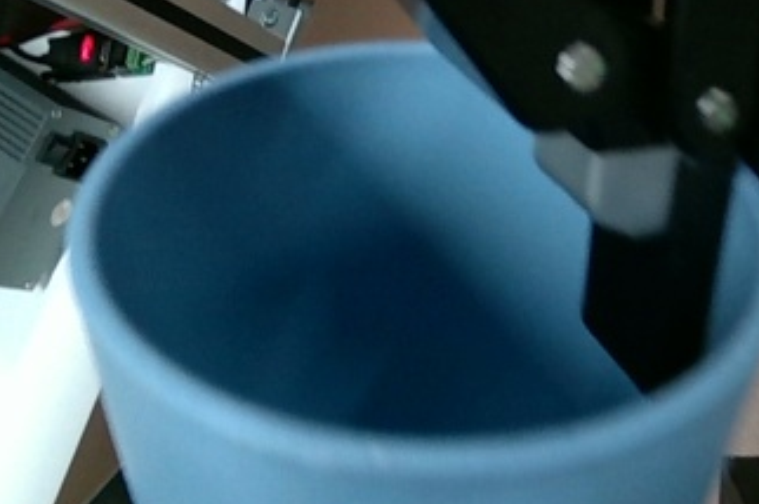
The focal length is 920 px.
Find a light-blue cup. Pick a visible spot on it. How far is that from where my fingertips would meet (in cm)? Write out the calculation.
Where the fingertips would meet: pixel (454, 475), depth ~ 16.4 cm
Light-blue cup: pixel (401, 479), depth ~ 8.2 cm
Forward = object depth - fingertip depth = 8.2 - 16.4 = -8.2 cm
Right of the fingertips ~ 0.0 cm
Down from the fingertips ~ -3.1 cm
Straight-line distance = sqrt(forward**2 + right**2 + down**2) = sqrt((-8.2)**2 + 0.0**2 + (-3.1)**2) = 8.8 cm
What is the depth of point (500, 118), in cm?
14.5
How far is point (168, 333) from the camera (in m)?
0.125
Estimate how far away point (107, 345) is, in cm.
8.9
